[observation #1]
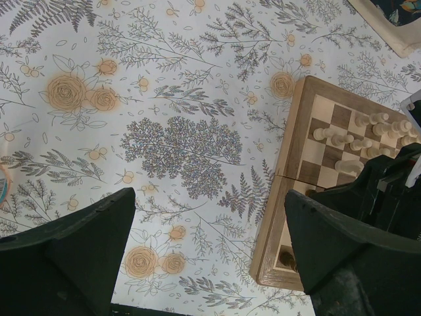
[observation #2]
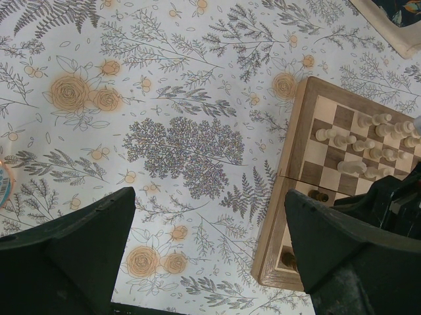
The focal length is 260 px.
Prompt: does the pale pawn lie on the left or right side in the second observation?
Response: right

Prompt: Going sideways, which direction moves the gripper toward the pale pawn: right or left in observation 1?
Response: right

